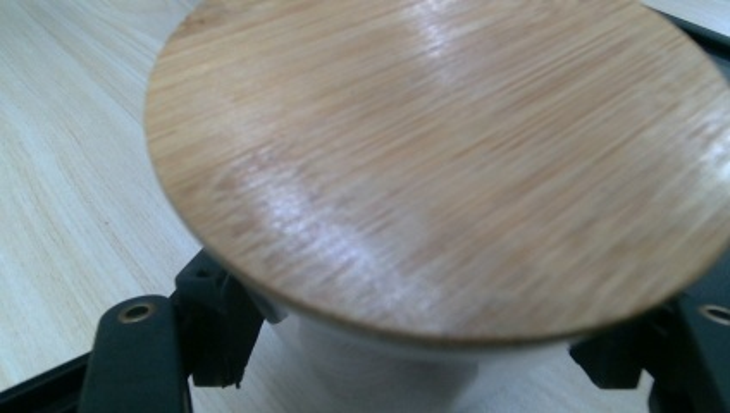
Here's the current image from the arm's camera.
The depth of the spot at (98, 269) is 13 cm.
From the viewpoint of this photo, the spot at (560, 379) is 12 cm away.
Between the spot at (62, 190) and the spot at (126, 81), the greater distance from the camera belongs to the spot at (126, 81).
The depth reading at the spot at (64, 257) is 14 cm.
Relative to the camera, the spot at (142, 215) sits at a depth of 15 cm.
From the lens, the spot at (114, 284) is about 13 cm away.
